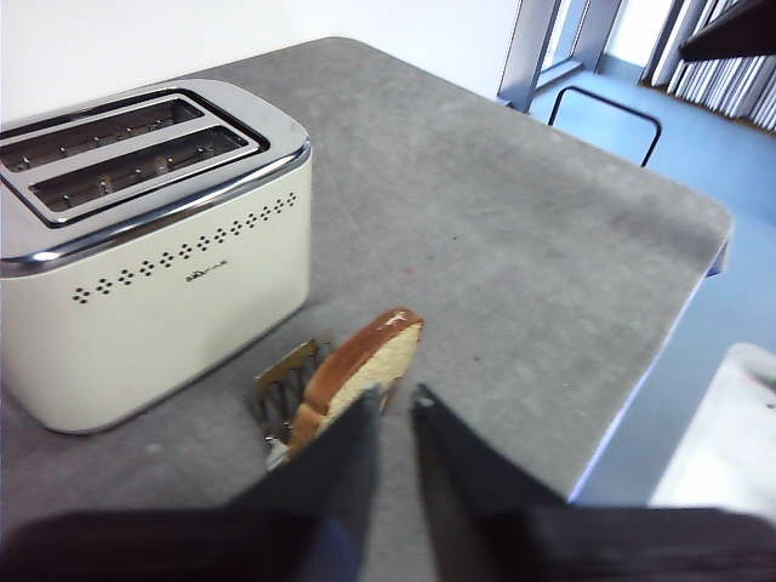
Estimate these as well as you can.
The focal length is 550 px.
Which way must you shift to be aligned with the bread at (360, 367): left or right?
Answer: Left
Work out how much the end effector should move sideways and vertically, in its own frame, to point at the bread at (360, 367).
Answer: Left by 2.1 cm, down by 8.2 cm
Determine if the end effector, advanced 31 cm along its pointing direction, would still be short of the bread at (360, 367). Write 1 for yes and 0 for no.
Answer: 0
